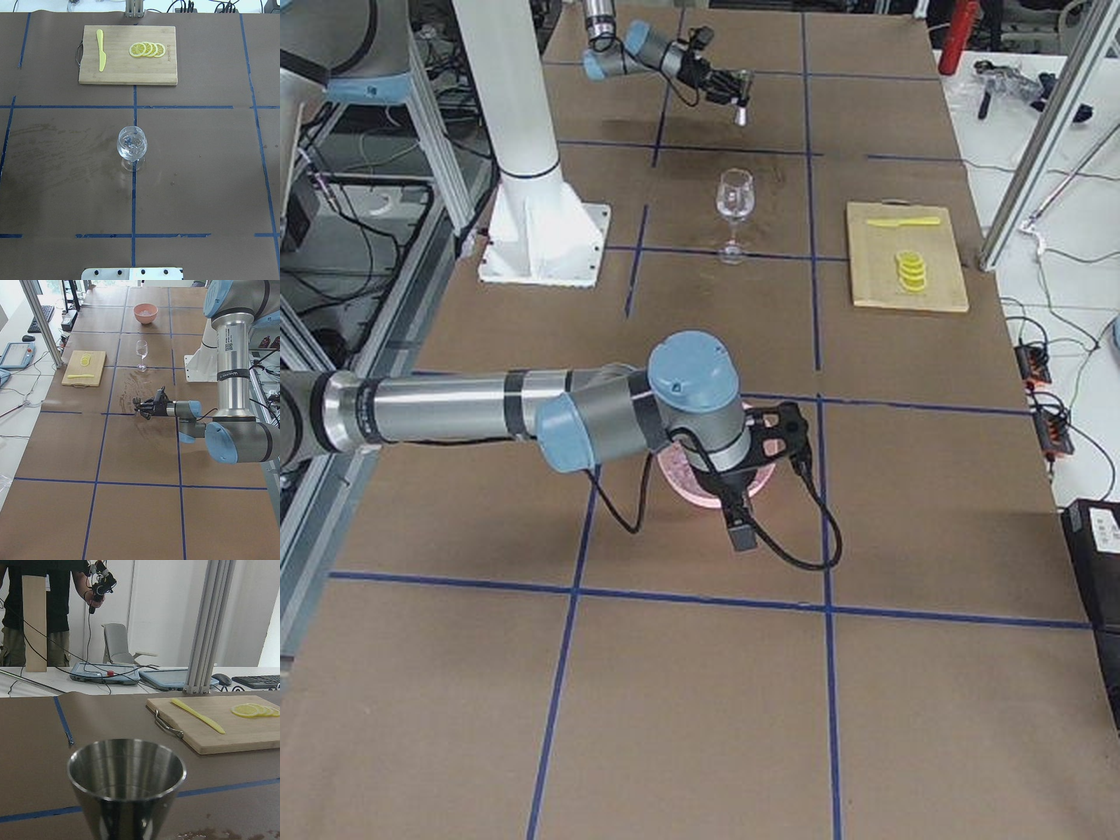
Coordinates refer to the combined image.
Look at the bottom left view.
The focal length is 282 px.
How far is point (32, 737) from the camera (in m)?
0.510
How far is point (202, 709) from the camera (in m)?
0.646
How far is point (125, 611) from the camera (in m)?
2.609
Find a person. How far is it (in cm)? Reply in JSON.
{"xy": [61, 596], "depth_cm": 161.6}
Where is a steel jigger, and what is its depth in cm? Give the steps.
Position in the image: (126, 803)
Opposite edges: (75, 794), (176, 794)
Size in the image = 176 - 75 = 101 px
Actual size ~ 6.1 cm
Distance = focal length * actual size / size in the image = 282 * 6.1 / 101 = 17.0 cm
